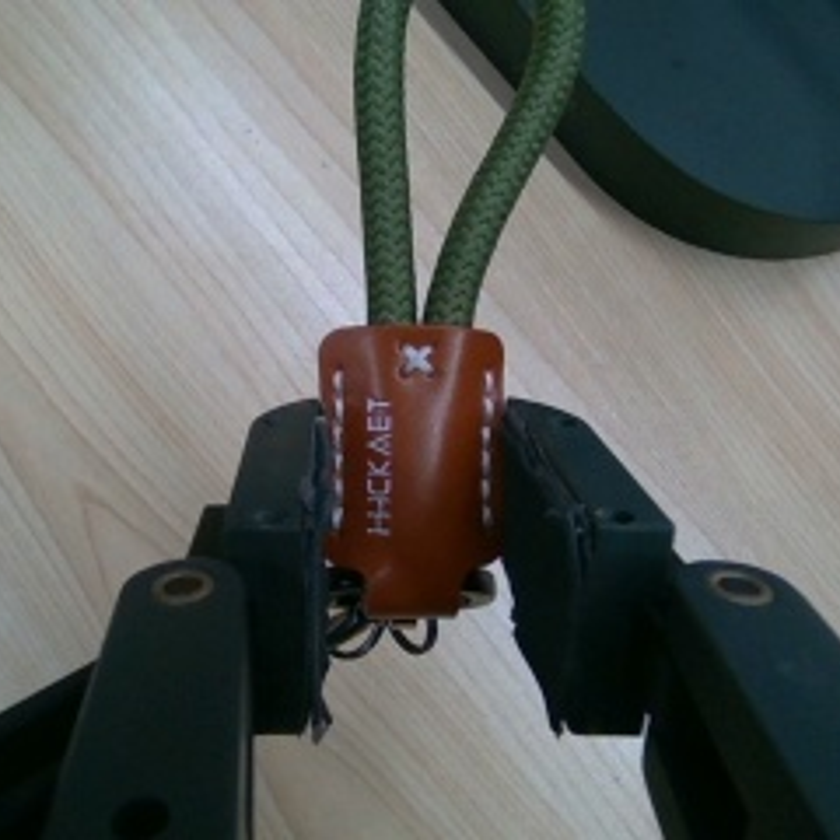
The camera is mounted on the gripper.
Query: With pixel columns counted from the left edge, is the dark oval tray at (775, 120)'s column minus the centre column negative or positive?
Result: positive
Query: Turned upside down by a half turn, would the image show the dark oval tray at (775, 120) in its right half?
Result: no
